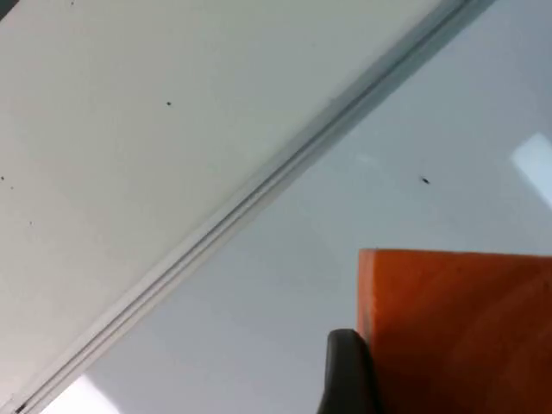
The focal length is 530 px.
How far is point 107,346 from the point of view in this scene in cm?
29.7

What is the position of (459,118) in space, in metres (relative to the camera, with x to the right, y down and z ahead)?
(0.088, -0.048, 0.260)

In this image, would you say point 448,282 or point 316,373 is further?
point 316,373

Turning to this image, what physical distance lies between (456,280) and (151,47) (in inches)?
9.08

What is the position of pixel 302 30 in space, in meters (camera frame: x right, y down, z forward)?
(0.012, -0.095, 0.272)

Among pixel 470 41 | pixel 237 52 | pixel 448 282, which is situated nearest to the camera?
pixel 448 282

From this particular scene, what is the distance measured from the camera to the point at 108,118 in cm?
29.2

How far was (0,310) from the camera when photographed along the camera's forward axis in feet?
1.010

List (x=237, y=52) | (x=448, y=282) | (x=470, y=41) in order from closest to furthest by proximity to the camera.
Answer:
(x=448, y=282), (x=470, y=41), (x=237, y=52)

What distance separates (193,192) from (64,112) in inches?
3.36

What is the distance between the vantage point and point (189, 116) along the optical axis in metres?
0.285

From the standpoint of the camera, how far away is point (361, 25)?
10.51 inches

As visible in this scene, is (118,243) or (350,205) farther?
(118,243)

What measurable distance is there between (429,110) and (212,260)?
0.443ft

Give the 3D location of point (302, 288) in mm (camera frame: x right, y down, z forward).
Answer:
(12, 38, 279)

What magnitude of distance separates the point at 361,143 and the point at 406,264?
16.6 cm

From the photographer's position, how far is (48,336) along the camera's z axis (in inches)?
11.95

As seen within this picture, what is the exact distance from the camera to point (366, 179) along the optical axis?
0.269 meters

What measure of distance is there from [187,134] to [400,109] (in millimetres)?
112

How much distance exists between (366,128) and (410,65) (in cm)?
3.6

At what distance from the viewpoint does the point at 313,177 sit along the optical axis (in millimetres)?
273

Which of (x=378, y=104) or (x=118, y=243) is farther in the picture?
(x=118, y=243)

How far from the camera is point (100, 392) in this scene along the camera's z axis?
0.299m
